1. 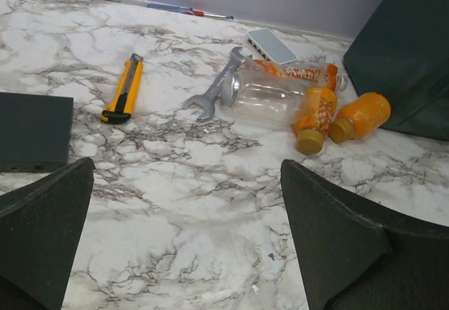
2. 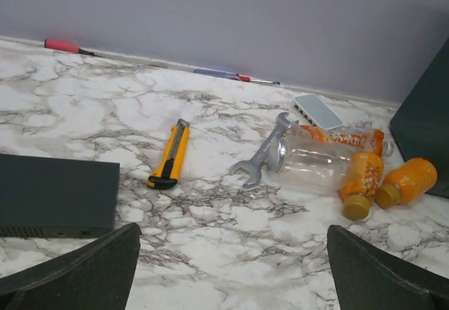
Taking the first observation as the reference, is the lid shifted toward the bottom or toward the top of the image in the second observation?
Toward the bottom.
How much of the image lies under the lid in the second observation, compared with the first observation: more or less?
Less.
